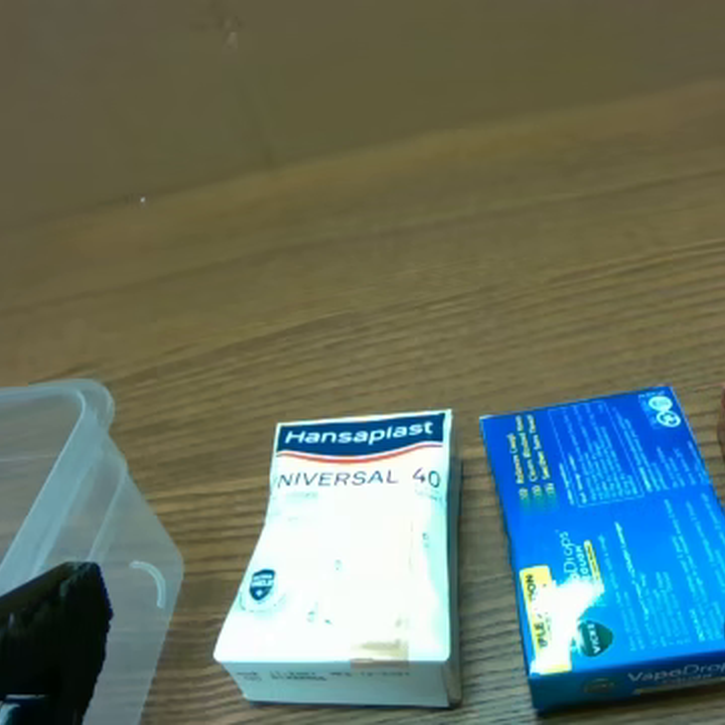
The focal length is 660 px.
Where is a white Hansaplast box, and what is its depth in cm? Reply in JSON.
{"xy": [341, 633], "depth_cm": 20.9}
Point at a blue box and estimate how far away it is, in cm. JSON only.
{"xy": [627, 552], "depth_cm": 21.7}
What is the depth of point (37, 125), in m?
0.57
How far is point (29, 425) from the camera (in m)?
0.24
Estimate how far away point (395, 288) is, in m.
0.41
